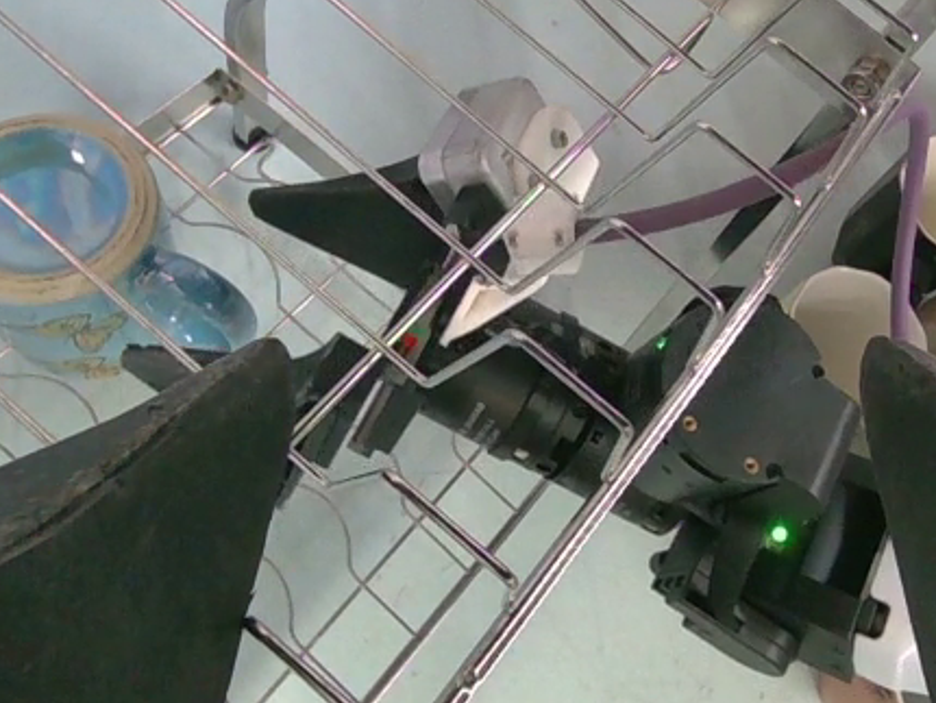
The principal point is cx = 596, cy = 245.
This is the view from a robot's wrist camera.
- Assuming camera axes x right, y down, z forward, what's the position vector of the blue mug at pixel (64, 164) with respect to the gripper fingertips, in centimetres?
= (-21.4, -5.0, 22.6)
